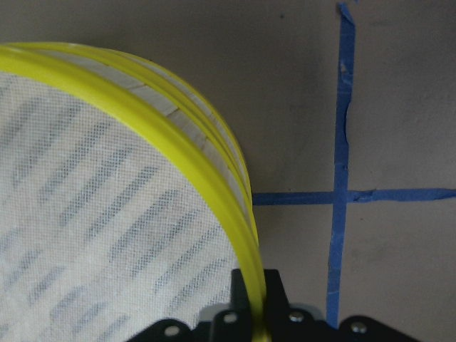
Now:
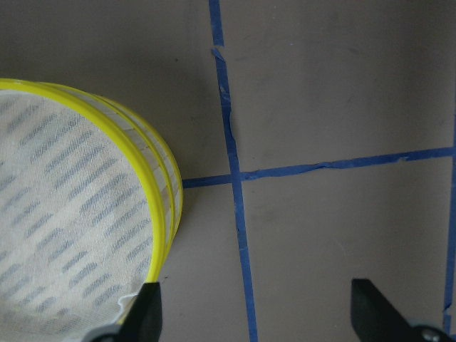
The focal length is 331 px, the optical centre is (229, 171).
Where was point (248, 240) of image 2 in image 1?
[342, 282]
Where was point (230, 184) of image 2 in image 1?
[330, 206]
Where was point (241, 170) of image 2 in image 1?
[349, 188]
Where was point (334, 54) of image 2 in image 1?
out of view
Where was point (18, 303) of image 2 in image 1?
out of view
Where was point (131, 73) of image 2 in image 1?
[211, 31]
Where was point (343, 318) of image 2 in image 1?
out of view
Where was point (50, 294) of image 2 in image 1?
out of view
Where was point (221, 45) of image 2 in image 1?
[354, 1]
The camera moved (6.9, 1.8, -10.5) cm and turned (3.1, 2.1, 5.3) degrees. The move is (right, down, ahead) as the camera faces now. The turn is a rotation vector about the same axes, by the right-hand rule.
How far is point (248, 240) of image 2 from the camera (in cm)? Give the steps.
In image 1: (342, 282)
Lens distortion: small
With the camera's turn undone = (342, 282) rotated by (-3.1, -2.1, -5.3) degrees = (341, 290)
Shift in x = 341 - 248 = 93 px
Pixels from centre = 341 - 229 = 112 px
Depth = (focal length * move right - pixels from centre * move ahead) / shift = (331 * 6.9 - 112 * (-10.5)) / 93 = (2283.9 - (-1176)) / 93 = 3459.9 / 93 = 37.2 cm
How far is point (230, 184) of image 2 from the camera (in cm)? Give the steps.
In image 1: (330, 206)
Lens distortion: small
With the camera's turn undone = (330, 206) rotated by (-3.1, -2.1, -5.3) degrees = (321, 215)
Shift in x = 321 - 230 = 91 px
Pixels from centre = 321 - 229 = 92 px
Depth = (focal length * move right - pixels from centre * move ahead) / shift = (331 * 6.9 - 92 * (-10.5)) / 91 = (2283.9 - (-966)) / 91 = 3249.9 / 91 = 35.7 cm
